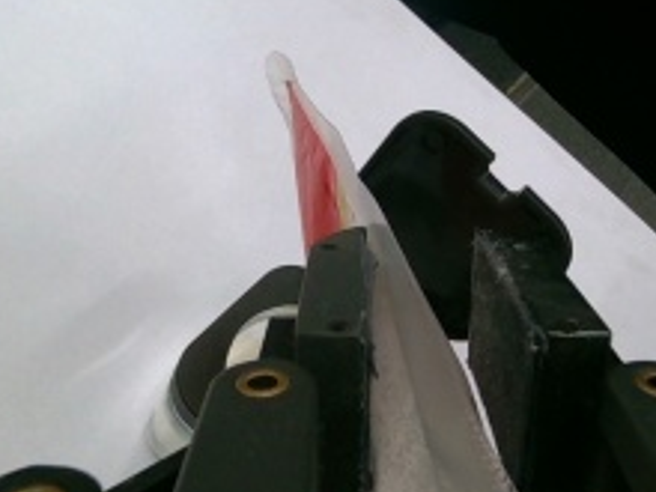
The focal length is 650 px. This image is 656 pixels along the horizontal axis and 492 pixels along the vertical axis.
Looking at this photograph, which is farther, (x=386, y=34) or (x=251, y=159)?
(x=386, y=34)

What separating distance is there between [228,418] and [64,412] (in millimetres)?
232

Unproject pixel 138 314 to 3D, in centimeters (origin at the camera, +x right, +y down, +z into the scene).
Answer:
(-8.7, 3.2, 30.3)

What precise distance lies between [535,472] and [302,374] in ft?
0.107

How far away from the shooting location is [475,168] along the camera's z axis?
205 millimetres

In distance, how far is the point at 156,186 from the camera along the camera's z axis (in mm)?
337

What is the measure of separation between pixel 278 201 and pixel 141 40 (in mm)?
121

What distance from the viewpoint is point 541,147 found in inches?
18.06

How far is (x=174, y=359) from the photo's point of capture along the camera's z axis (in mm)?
299

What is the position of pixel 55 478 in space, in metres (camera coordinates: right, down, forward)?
(-0.026, 0.023, 0.063)

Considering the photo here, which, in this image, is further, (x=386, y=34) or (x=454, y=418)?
(x=386, y=34)

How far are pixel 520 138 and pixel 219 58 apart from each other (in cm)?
21.3

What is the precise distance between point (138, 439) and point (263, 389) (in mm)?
225

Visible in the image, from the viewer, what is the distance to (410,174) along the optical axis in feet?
0.713

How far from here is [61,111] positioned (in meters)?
0.337

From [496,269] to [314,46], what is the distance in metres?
0.354

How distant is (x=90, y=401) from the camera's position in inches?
10.95

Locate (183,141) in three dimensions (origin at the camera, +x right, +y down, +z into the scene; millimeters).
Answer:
(-77, -56, 355)

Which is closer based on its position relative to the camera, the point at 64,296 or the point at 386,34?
the point at 64,296

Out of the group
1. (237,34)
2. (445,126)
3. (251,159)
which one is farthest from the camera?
(237,34)

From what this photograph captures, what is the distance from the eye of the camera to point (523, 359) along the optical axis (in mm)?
80

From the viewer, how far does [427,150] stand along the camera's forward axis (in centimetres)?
21.0

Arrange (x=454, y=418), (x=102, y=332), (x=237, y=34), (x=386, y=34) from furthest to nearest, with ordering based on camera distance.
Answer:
(x=386, y=34)
(x=237, y=34)
(x=102, y=332)
(x=454, y=418)
